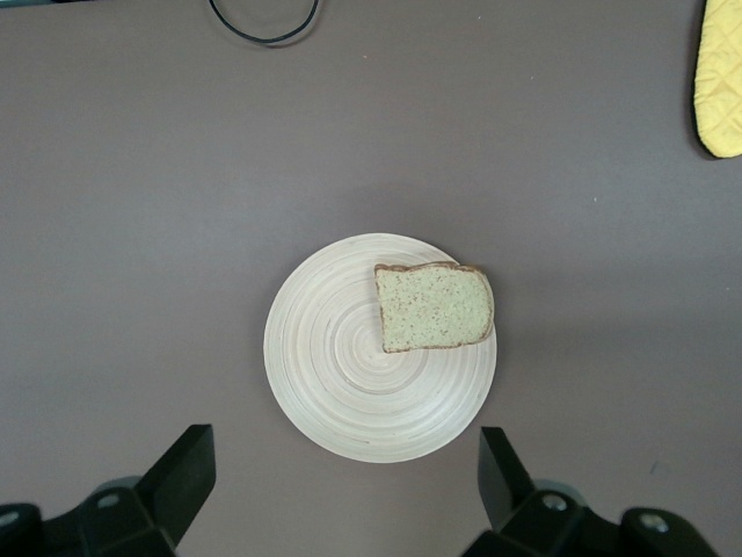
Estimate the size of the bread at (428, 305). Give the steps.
Actual span ≈ 14.2 cm
Opposite edges: (381, 309), (493, 300)
Span in pixels = √((493 - 381)² + (309 - 300)²) = 112 px
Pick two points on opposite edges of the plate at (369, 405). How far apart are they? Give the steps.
Actual span ≈ 30.7 cm
Opposite edges: (320, 250), (433, 451)
Span in pixels = √((433 - 320)² + (451 - 250)²) = 231 px
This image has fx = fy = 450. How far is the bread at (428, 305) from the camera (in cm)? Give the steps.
Depth = focal length · actual span / span in pixels = 450 · 14.2 / 112 = 57.1 cm
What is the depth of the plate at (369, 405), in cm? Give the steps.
Depth = focal length · actual span / span in pixels = 450 · 30.7 / 231 = 59.8 cm
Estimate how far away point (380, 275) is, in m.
0.57
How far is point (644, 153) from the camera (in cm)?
58.1
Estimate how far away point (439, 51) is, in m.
0.58
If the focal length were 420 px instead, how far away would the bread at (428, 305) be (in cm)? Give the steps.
Depth = focal length · actual span / span in pixels = 420 · 14.2 / 112 = 53.2 cm
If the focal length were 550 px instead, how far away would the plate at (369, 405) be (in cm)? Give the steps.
Depth = focal length · actual span / span in pixels = 550 · 30.7 / 231 = 73.1 cm
